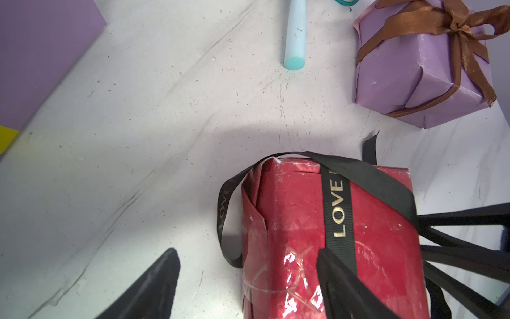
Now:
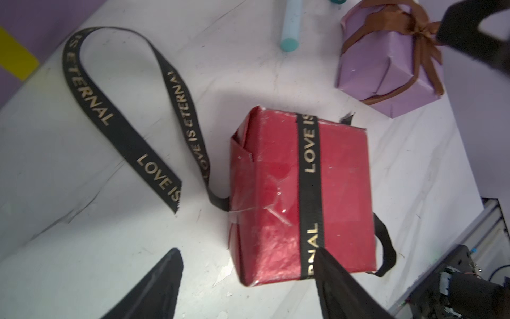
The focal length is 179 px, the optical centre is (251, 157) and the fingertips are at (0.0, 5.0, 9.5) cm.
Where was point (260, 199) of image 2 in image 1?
[278, 281]
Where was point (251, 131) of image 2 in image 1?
[264, 189]
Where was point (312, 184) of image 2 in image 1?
[342, 252]
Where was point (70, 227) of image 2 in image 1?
[58, 310]
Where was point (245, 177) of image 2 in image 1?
[259, 245]
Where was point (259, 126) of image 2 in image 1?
[274, 184]
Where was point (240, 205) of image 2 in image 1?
[254, 279]
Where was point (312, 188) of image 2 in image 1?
[342, 258]
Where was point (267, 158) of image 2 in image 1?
[285, 226]
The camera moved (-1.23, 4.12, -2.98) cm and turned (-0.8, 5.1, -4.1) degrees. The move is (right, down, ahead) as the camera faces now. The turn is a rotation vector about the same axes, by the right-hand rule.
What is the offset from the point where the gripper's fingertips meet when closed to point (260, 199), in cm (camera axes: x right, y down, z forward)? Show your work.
Same point in image 1: (278, 281)
Lens distortion: small
Without the rotation = (278, 281) rotated by (0.8, -5.1, 4.1) degrees = (253, 277)
Parallax in y = 277 − 199 = 78 px
Pixels from centre = 277 − 157 = 120 px
Depth = (focal length × move down − pixels from centre × move ahead) / parallax = (179 × 4.12 − 120 × (-2.98)) / 78 = (737.48 − (-357.6)) / 78 = 1095.08 / 78 = 14.0 cm
Right of the camera ≈ 0.8 cm
Down from the camera ≈ 3.1 cm
From the fingertips = (right, down, depth) − fingertips = (0.8, 3.1, 14.0) − (0.0, 5.0, 9.5) = (0.8, -1.9, 4.5) cm
Would closing now pinch that exact spot? no
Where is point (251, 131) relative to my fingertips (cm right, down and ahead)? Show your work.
Same point in image 1: (264, 189)
Lens distortion: small
Without the rotation = (264, 189) rotated by (0.8, -5.1, 4.1) degrees = (246, 187)
Parallax in y = 187 − 131 = 56 px
Pixels from centre = 187 − 157 = 30 px
Depth = (focal length × move down − pixels from centre × move ahead) / parallax = (179 × 4.12 − 30 × (-2.98)) / 56 = (737.48 − (-89.4)) / 56 = 826.88 / 56 = 14.8 cm
Right of the camera = (x − centre x) × depth / focal length = (251 − 251) × 14.8 / 179 = 0.0 cm
Down from the camera = (y − centre y) × depth / focal length = (131 − 157) × 14.8 / 179 = -2.1 cm
From the fingertips = (right, down, depth) − fingertips = (0.0, -2.1, 14.8) − (0.0, 5.0, 9.5) = (0.0, -7.1, 5.3) cm
Would closing now pinch that exact spot? no
